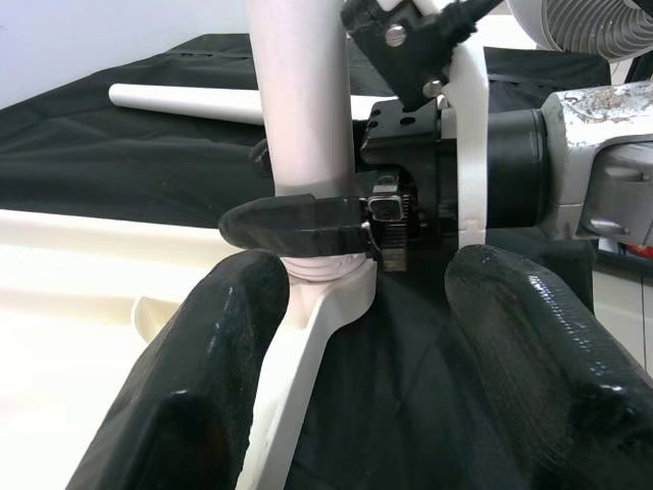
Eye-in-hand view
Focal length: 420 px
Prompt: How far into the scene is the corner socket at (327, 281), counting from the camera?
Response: 0.166 m

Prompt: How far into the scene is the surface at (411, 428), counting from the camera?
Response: 0.148 m

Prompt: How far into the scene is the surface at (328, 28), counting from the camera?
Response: 0.133 m

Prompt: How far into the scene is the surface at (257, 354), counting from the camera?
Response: 0.080 m

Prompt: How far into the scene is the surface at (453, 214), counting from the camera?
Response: 0.141 m

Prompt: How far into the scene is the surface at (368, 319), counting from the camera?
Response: 0.187 m

